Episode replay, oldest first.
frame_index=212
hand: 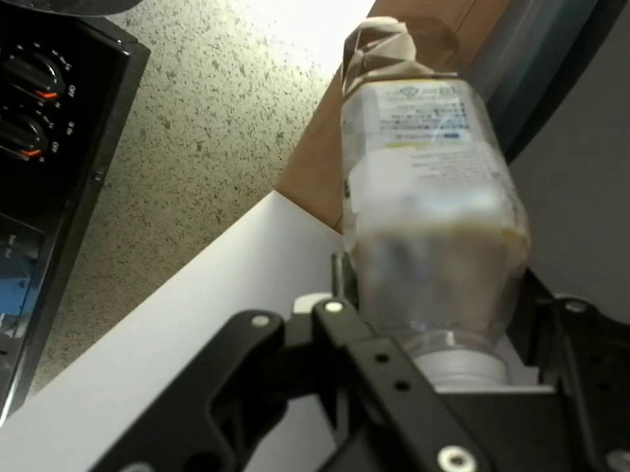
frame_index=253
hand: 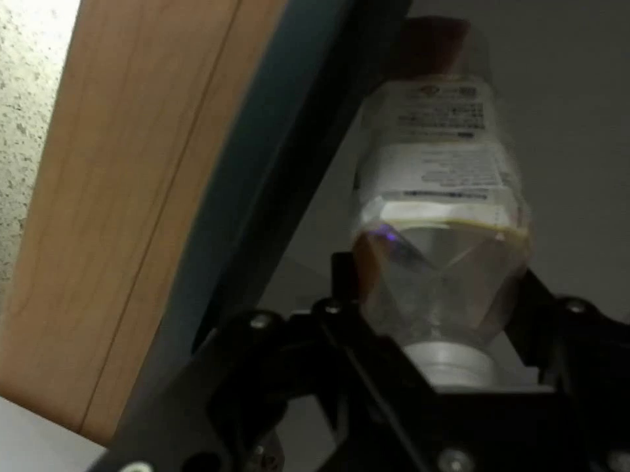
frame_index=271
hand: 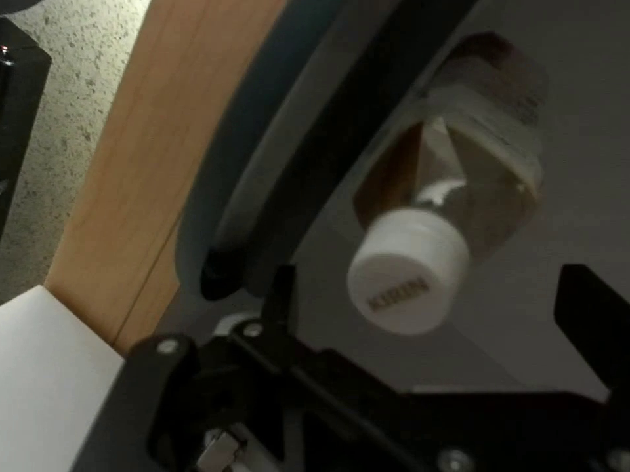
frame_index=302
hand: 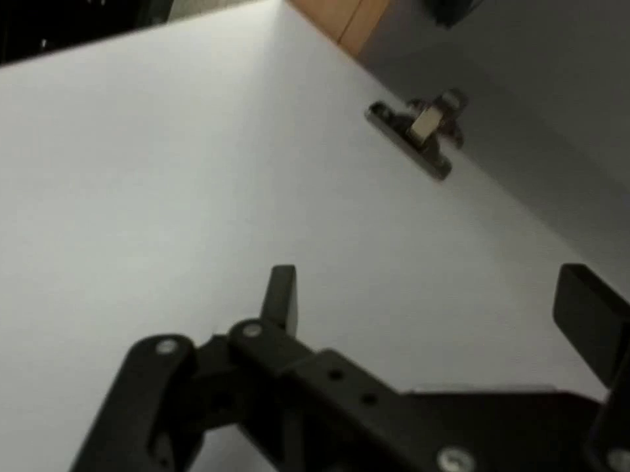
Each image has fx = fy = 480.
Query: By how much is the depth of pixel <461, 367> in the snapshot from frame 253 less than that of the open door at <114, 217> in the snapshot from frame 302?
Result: 52 millimetres
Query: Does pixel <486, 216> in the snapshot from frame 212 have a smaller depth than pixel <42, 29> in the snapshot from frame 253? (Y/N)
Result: Y
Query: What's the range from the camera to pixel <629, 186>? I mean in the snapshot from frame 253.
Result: 406 millimetres
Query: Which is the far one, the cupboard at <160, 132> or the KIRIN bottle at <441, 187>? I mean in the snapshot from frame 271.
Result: the cupboard
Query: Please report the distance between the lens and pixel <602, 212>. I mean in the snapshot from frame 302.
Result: 414 millimetres
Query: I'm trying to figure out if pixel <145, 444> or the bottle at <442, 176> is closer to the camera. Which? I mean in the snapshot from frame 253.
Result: pixel <145, 444>
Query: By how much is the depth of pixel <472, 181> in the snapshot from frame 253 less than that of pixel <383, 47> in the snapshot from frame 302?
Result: 208 millimetres
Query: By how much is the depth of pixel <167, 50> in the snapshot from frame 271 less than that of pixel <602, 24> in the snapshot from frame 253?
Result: 170 millimetres
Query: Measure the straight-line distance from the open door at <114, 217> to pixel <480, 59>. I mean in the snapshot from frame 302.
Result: 465 millimetres
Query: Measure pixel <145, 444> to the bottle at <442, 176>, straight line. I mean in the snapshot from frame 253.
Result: 105 millimetres
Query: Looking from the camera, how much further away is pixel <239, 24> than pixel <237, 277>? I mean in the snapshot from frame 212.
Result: 330 millimetres
